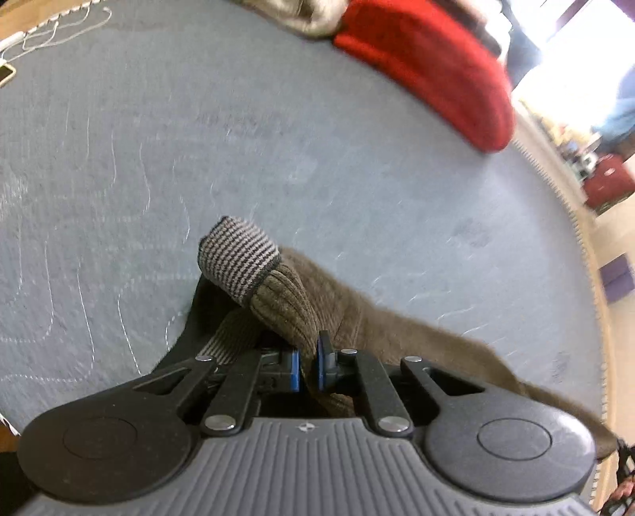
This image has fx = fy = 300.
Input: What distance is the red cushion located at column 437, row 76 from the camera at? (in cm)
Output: Depth: 60.8cm.
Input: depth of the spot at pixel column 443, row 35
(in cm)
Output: 52.9cm, roughly.
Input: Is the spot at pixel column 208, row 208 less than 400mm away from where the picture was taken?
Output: Yep.
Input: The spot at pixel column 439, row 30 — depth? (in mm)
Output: 525mm.
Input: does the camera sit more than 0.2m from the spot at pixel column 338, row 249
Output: Yep.
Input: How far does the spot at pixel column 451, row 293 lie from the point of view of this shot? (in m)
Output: About 0.397m from the camera.
